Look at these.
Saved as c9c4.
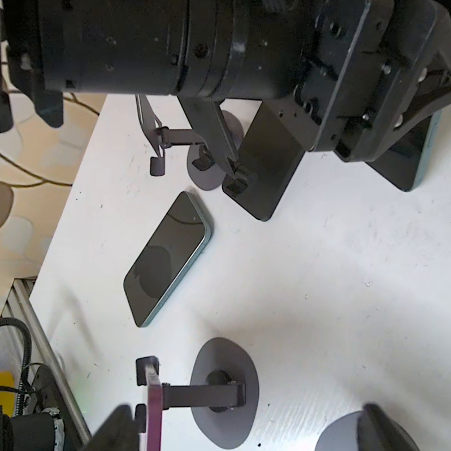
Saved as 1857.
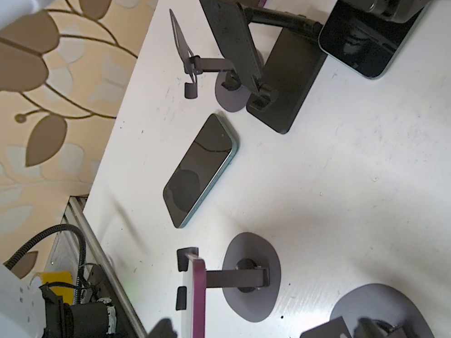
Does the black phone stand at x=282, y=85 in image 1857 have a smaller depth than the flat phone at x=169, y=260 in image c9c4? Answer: yes
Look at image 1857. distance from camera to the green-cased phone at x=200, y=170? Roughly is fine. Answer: 16 inches
